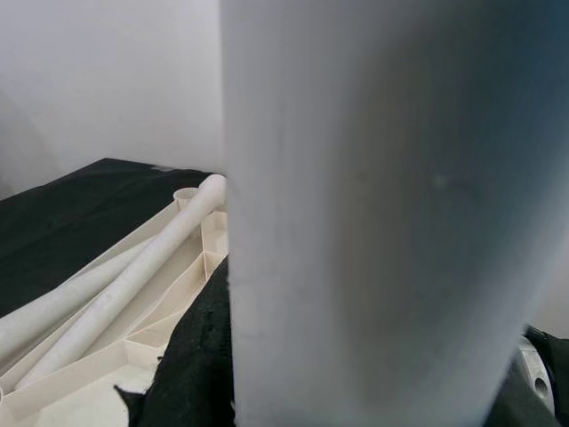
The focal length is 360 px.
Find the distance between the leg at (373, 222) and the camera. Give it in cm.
5.3 centimetres.
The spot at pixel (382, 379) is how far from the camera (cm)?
6.1 centimetres.
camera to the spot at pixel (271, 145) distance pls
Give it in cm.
5.6 centimetres.
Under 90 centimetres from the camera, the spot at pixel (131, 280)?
Yes.
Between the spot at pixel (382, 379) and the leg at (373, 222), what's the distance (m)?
0.028 metres.
